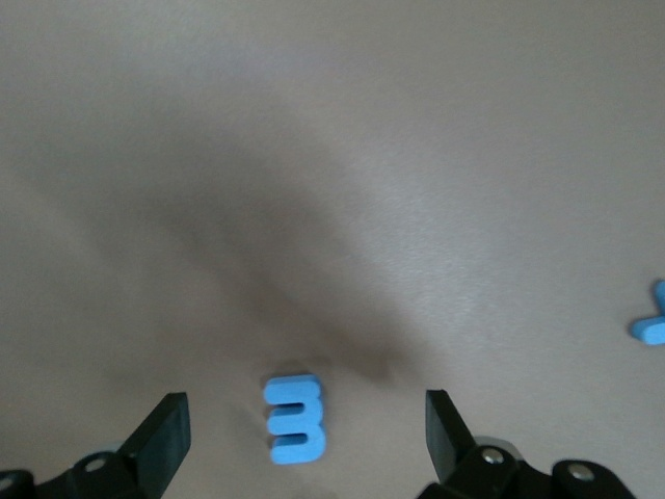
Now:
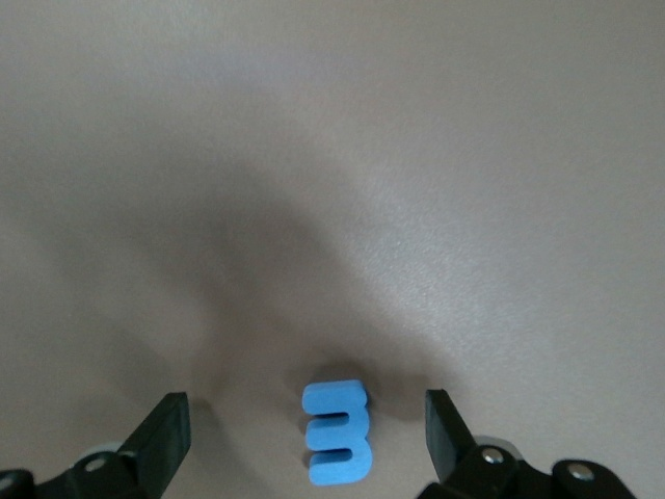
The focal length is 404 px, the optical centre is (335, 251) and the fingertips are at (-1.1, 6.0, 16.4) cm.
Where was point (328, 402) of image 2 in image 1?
[287, 394]
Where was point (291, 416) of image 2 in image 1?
[256, 404]
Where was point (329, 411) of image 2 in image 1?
[288, 401]
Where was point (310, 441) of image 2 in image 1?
[271, 427]
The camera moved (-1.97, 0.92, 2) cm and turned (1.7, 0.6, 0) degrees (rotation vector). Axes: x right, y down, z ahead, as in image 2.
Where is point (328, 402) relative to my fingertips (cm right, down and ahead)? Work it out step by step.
Match in image 1: (287, 394)
Lens distortion: small
Without the rotation = (287, 394) rotated by (-1.7, -0.6, 0) degrees = (282, 408)
Parallax in x = 282 - 328 = -46 px
Pixels from centre = 282 - 335 = -53 px
Depth = (focal length × move right - pixels from centre × move ahead) / parallax = (404 × (-1.97) - (-53) × 2) / (-46) = (-795.88 - (-106)) / (-46) = -689.88 / (-46) = 15.0 cm
Right of the camera = (x - centre x) × depth / focal length = (328 - 335) × 15.0 / 404 = -0.3 cm
Down from the camera = (y - centre y) × depth / focal length = (402 - 251) × 15.0 / 404 = 5.6 cm
Offset = (right, down, depth) - fingertips = (-0.3, 5.6, 15.0) - (-1.1, 6.0, 16.4) = (0.8, -0.4, -1.4) cm
Would closing now pinch that exact spot? yes
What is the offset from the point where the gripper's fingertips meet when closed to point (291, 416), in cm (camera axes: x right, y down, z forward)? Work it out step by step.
Match in image 1: (256, 404)
Lens distortion: small
Without the rotation = (256, 404) rotated by (-1.7, -0.6, 0) degrees = (251, 418)
Parallax in x = 251 - 291 = -40 px
Pixels from centre = 251 - 335 = -84 px
Depth = (focal length × move right - pixels from centre × move ahead) / parallax = (404 × (-1.97) - (-84) × 2) / (-40) = (-795.88 - (-168)) / (-40) = -627.88 / (-40) = 15.7 cm
Right of the camera = (x - centre x) × depth / focal length = (291 - 335) × 15.7 / 404 = -1.7 cm
Down from the camera = (y - centre y) × depth / focal length = (416 - 251) × 15.7 / 404 = 6.4 cm
Offset = (right, down, depth) - fingertips = (-1.7, 6.4, 15.7) - (-1.1, 6.0, 16.4) = (-0.6, 0.4, -0.7) cm
Would closing now pinch that exact spot? yes
